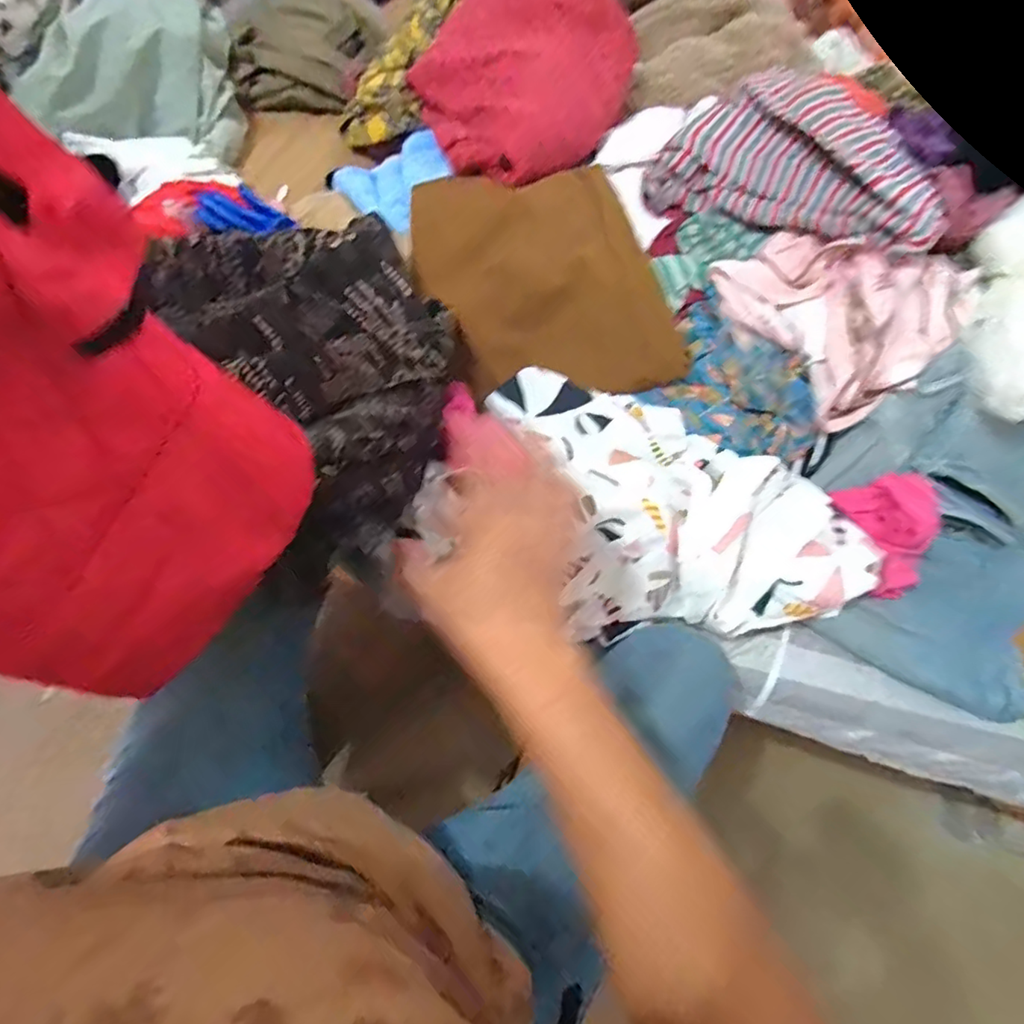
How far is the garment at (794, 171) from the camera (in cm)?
64.5
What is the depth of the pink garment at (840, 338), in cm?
60.1
